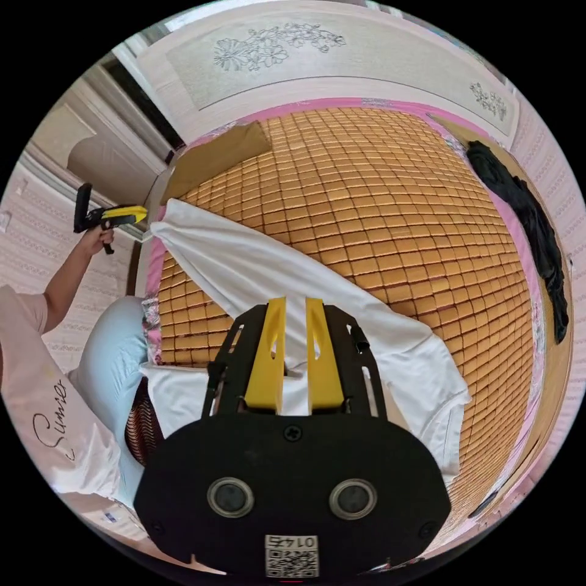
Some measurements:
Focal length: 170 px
Is there a bed in this image? Return a boolean.
Answer:
true
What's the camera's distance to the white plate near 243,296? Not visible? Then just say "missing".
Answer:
missing
